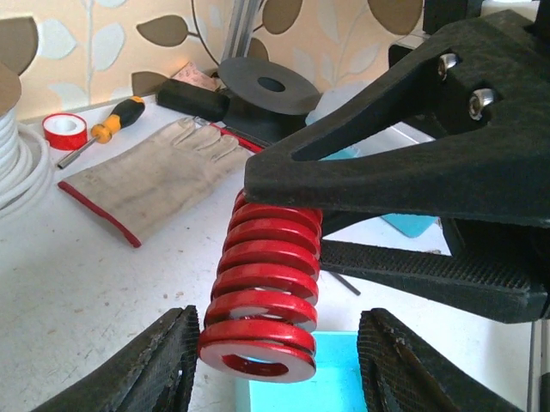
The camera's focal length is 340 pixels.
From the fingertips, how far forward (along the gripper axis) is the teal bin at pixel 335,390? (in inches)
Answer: About 5.9 in.
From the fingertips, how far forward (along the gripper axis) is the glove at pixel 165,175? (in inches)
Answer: About 13.4 in.
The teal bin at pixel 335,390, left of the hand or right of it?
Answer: Right.
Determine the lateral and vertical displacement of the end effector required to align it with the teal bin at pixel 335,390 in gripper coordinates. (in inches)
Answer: 2.1 in to the right, 9.1 in down.
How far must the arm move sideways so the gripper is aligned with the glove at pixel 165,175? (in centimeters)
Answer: 15.4 cm to the left.
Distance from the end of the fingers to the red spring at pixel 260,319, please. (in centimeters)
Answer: About 1.8 cm.
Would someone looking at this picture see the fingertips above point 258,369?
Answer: Yes.
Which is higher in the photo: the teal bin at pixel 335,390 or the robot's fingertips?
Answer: The robot's fingertips.
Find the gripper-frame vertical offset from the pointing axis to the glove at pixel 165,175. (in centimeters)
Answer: 7.6 cm down.
